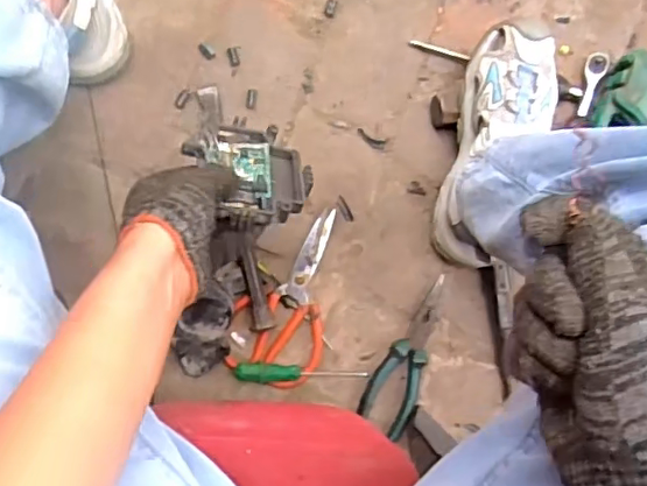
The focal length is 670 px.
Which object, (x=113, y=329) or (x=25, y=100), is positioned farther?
(x=25, y=100)

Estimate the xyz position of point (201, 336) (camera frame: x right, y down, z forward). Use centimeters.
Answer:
(-12.8, 9.8, 69.8)

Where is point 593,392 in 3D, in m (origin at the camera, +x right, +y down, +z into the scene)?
(0.107, 0.059, 0.262)

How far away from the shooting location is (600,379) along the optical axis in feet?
0.857

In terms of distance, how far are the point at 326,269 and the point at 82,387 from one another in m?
0.444

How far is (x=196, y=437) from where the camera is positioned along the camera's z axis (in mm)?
513

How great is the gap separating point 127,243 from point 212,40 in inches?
16.22

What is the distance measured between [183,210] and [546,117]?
17.63 inches

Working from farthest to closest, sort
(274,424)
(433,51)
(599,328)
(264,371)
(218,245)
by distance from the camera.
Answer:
1. (433,51)
2. (264,371)
3. (274,424)
4. (218,245)
5. (599,328)

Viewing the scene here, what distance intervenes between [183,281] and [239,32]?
424 millimetres

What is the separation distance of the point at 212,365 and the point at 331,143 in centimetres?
28.4

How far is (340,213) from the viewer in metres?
0.764

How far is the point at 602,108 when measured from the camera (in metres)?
0.780

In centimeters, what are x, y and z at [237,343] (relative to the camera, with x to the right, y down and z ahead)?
(-9.6, 11.2, 74.1)

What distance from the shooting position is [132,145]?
0.734 m

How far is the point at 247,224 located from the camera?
0.500 meters

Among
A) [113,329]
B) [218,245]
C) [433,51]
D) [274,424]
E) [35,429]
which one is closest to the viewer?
[35,429]

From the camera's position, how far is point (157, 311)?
386 mm

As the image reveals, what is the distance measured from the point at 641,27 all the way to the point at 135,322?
74.2 centimetres

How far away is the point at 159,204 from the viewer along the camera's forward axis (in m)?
0.412

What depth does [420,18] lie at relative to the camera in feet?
2.618

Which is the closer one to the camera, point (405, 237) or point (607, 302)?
point (607, 302)

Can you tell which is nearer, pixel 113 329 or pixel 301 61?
pixel 113 329
